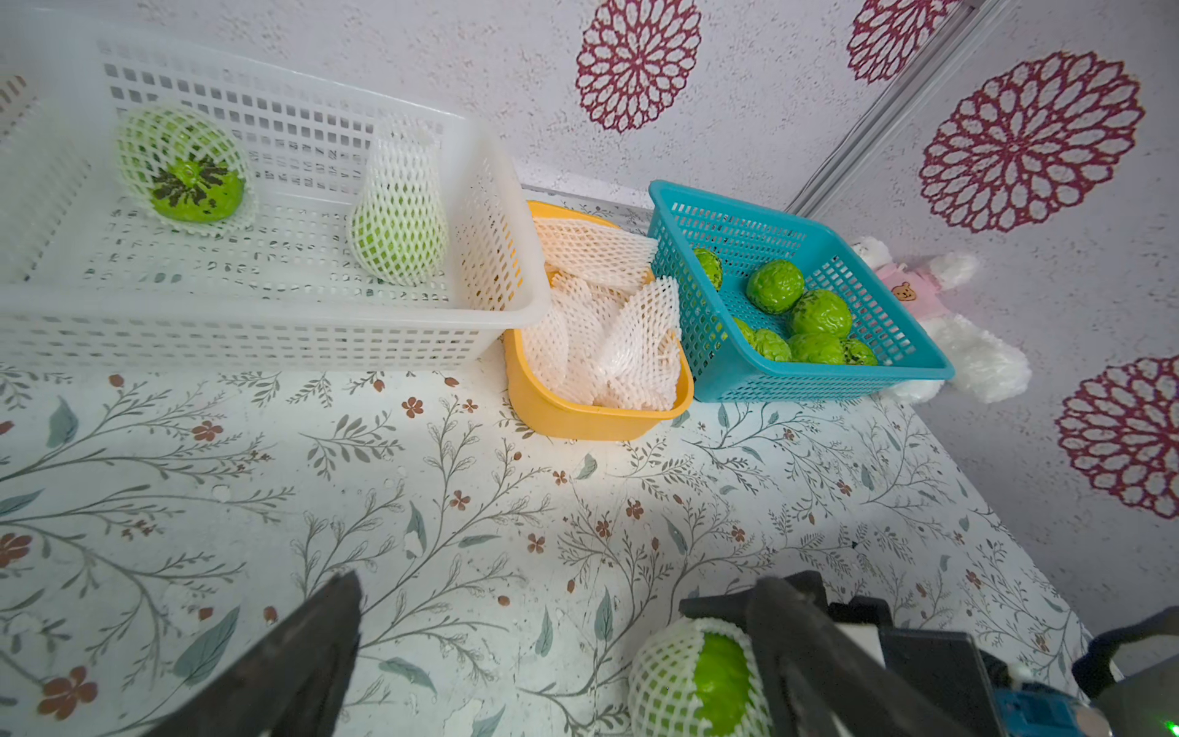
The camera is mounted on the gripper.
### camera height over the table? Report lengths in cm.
roughly 29.2 centimetres

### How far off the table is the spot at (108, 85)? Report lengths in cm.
roughly 6.3 centimetres

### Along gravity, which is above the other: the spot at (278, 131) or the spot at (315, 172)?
the spot at (278, 131)

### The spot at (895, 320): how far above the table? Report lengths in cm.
roughly 9.1 centimetres

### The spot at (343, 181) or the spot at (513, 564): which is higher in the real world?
the spot at (343, 181)

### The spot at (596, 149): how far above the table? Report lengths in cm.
roughly 4.6 centimetres

